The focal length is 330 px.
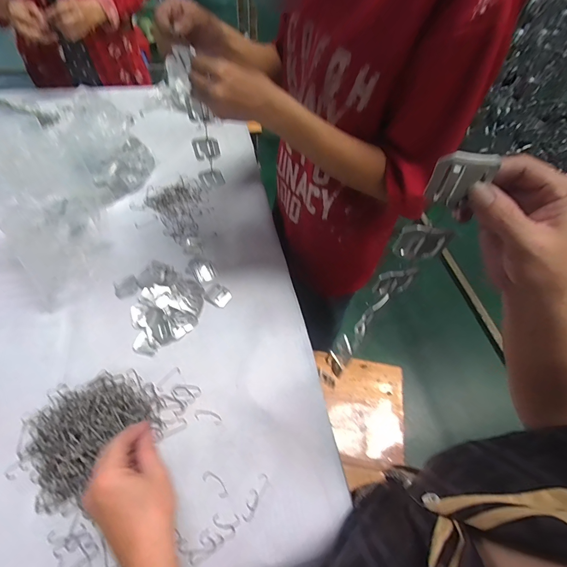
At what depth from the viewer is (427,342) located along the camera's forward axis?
4.887ft

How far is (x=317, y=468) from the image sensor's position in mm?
466

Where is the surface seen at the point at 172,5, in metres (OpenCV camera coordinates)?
(-0.147, -0.367, 0.440)

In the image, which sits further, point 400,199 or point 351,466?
point 351,466

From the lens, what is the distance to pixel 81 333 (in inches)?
21.92

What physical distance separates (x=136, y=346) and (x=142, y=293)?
0.333 ft

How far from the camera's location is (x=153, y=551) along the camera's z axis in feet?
0.880

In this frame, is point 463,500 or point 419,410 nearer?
point 463,500

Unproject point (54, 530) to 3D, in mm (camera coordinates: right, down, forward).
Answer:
(-280, 302, 406)

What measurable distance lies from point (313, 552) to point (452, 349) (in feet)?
4.210

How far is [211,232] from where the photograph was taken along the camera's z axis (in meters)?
0.715

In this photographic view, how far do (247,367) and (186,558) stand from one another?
0.249m

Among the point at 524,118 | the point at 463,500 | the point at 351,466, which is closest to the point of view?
the point at 463,500

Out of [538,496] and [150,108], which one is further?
[150,108]

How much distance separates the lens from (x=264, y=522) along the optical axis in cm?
42.6

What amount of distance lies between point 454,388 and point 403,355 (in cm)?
23.7

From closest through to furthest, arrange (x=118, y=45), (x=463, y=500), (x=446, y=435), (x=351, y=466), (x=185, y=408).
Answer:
(x=463, y=500)
(x=185, y=408)
(x=351, y=466)
(x=118, y=45)
(x=446, y=435)

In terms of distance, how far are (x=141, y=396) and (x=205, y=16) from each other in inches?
21.46

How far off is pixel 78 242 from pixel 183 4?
0.439 metres

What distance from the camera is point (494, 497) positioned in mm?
229

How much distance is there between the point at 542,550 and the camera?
7.58 inches

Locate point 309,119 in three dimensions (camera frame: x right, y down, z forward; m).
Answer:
(0.033, -0.211, 0.427)

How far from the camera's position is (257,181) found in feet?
2.683
